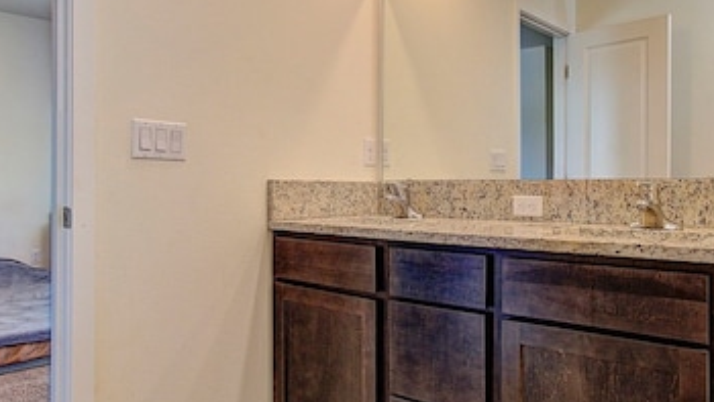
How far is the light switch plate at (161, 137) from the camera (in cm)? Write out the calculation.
Edges: (131, 139), (186, 139)
True size: about 16.7 cm
Size in the image = 186 - 131 = 55 px
Focal length: about 570 px
Distance = focal length * true size / size in the image = 570 * 16.7 / 55 = 173.1 cm
